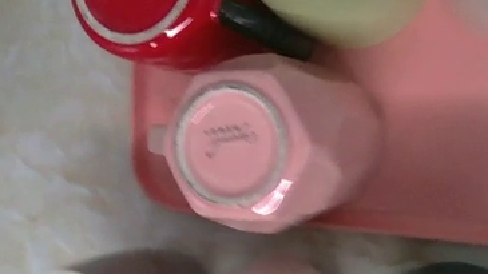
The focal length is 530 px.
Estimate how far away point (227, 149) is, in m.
0.20
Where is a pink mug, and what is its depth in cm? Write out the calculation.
Pixel: (256, 150)
Edge pixels: (236, 59), (306, 220)
Span in the image = √((306 − 236)² + (220 − 59)²) = 176 px
Physical span ≈ 7.1 cm
Distance = focal length × physical span ÷ span in the image = 530 × 7.1 ÷ 176 = 21.4 cm
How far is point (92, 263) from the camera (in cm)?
27.1
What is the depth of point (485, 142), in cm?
26.8
